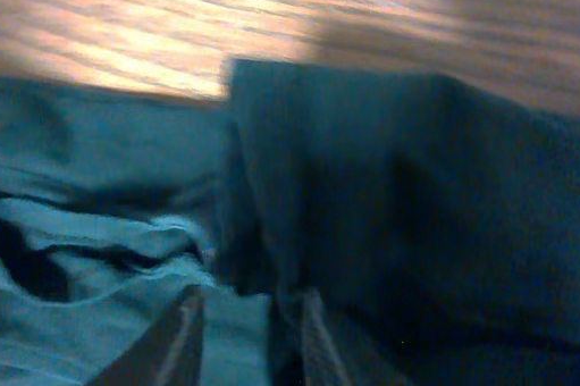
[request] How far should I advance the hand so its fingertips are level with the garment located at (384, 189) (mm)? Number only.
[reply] 49
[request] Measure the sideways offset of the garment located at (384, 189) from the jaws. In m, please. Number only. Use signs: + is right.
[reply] 0.048
